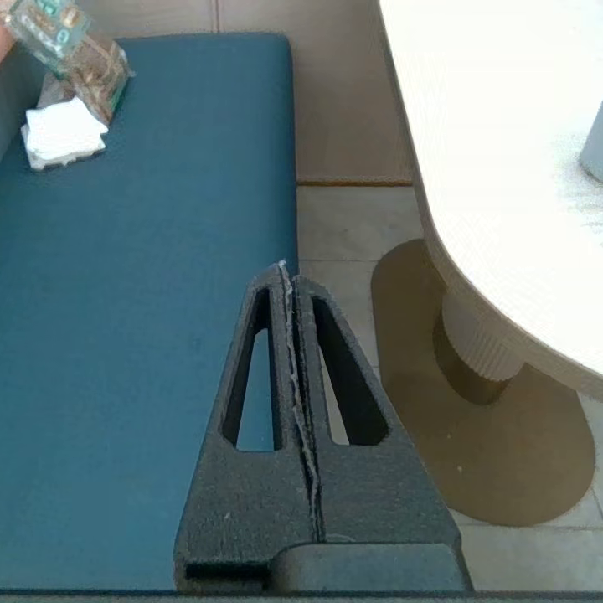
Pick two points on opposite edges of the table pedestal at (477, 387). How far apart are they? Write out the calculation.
Physical size ≈ 71.7 cm
Endpoints: (402, 244), (548, 519)
Size in the image = √((548 − 402)² + (519 − 244)²) = 311 px
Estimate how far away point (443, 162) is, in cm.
41.9
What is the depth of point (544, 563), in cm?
93.9
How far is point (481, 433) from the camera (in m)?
1.082
